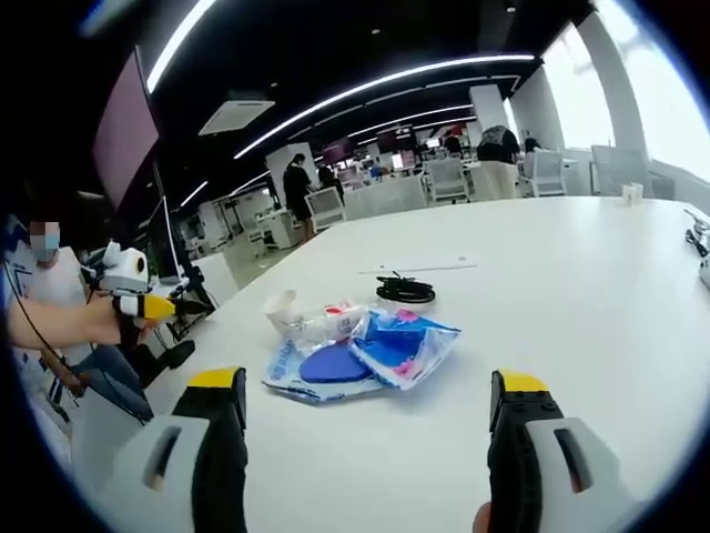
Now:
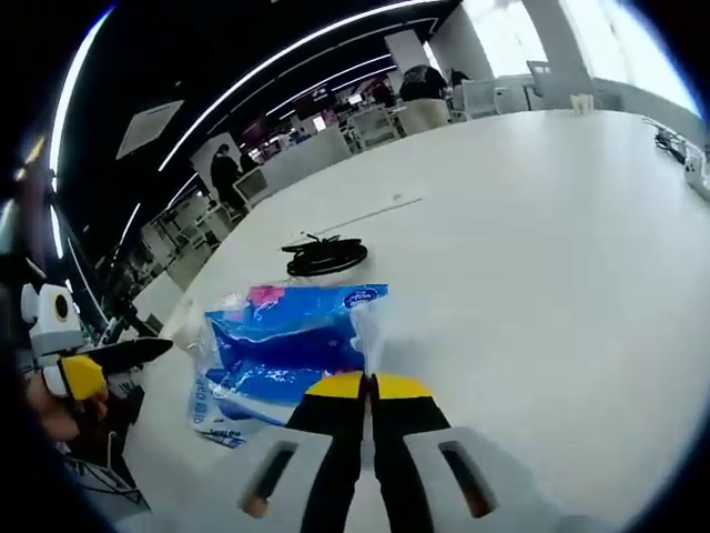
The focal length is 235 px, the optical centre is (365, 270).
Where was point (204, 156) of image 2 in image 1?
[280, 158]
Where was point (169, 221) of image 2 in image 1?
[229, 207]
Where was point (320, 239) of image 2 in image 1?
[401, 276]
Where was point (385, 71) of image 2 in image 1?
[465, 120]
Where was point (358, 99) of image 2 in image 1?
[436, 143]
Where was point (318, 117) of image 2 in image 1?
[398, 154]
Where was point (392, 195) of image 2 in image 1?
[458, 256]
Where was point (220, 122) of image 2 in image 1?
[302, 132]
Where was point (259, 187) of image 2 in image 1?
[329, 206]
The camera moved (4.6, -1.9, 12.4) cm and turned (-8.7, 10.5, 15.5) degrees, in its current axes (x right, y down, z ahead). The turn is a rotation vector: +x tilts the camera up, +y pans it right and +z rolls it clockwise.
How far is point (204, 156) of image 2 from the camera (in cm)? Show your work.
Same point in image 1: (280, 158)
Lens distortion: too large to triangulate
Depth by eye ≈ 395.4 cm
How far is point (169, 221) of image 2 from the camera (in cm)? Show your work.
Same point in image 1: (229, 207)
Lens distortion: too large to triangulate
Depth by eye ≈ 387.2 cm
